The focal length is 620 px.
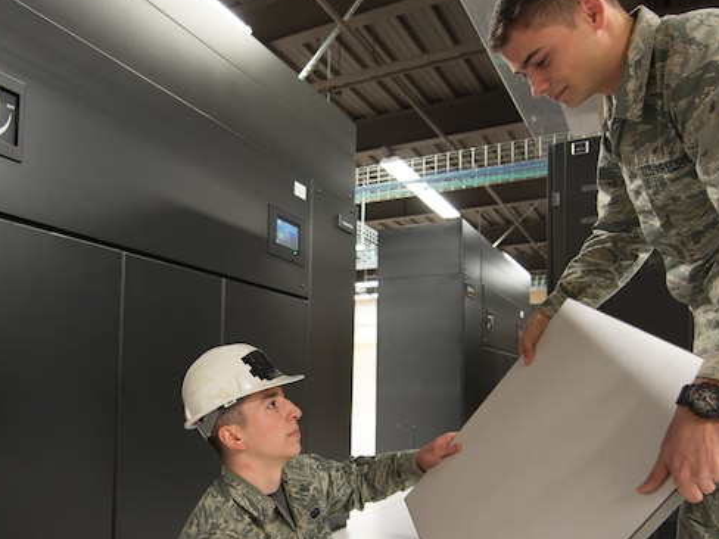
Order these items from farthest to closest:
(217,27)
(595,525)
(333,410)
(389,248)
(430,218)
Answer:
1. (430,218)
2. (389,248)
3. (333,410)
4. (217,27)
5. (595,525)

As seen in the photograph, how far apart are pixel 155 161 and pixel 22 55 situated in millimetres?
539

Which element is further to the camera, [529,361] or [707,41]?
[529,361]

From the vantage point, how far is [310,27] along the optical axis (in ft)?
15.9

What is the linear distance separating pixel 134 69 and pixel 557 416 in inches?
69.9

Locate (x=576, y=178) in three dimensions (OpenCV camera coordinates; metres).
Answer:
(0.95, -0.37, 3.03)

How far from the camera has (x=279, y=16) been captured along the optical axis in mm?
4812

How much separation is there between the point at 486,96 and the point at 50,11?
17.0 ft

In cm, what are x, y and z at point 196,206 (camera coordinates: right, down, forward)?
(-63, -22, 236)

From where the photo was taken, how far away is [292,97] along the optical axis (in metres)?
3.18

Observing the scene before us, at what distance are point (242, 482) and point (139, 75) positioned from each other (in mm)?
1592

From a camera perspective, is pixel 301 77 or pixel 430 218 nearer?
pixel 301 77

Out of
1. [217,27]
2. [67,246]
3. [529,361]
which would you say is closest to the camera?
[529,361]

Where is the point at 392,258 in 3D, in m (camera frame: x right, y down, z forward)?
(0.24, -0.04, 5.31)

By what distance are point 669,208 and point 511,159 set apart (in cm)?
648

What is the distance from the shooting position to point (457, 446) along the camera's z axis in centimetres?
134

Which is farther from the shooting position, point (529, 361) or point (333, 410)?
point (333, 410)

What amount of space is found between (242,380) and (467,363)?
404cm

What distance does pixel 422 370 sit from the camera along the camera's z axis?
16.5 feet

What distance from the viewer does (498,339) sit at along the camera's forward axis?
6114mm

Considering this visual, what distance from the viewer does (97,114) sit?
1.97 m

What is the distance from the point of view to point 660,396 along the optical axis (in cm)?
99

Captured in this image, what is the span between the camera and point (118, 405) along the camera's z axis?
1.89 m
